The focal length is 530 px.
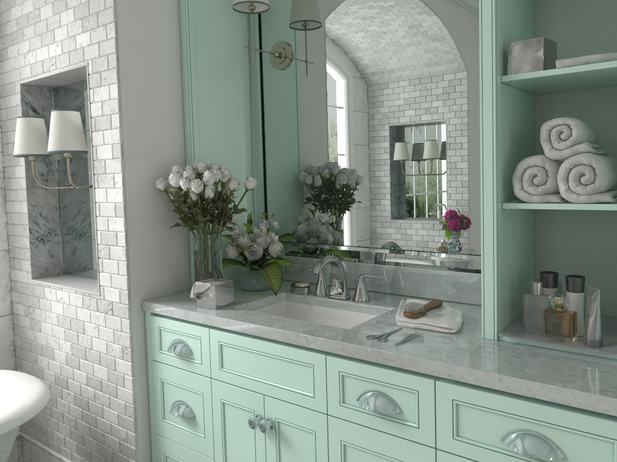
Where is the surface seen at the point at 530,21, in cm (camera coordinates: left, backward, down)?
(-83, -200, -70)

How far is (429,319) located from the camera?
1.93 m

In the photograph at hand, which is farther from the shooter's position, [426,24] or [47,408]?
[47,408]

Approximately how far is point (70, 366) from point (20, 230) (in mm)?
854

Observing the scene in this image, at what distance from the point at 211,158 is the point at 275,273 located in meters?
0.69

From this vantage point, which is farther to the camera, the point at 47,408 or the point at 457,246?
the point at 47,408

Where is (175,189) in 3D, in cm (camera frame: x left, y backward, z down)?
(59, -237, -8)

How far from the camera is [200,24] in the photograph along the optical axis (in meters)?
2.66

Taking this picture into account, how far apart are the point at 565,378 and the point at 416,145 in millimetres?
1210

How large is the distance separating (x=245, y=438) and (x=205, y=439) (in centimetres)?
25

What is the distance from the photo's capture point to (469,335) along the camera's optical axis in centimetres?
183

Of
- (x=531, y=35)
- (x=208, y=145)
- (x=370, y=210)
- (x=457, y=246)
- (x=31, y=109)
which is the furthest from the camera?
(x=31, y=109)

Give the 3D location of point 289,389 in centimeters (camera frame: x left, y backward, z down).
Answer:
(7, -196, 66)

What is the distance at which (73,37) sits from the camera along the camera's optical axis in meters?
2.57

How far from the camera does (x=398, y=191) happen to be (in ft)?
8.00

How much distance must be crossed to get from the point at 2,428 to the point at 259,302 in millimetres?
1135

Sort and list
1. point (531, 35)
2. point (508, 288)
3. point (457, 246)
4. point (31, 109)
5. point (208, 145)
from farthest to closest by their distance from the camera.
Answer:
1. point (31, 109)
2. point (208, 145)
3. point (457, 246)
4. point (531, 35)
5. point (508, 288)

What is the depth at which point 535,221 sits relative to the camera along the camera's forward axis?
208 centimetres

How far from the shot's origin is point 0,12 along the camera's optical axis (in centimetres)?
303

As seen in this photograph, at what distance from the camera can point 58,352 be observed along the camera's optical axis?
287cm

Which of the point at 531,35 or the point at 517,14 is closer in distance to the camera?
the point at 517,14

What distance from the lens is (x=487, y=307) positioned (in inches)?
69.7

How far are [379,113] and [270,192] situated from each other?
2.59 ft
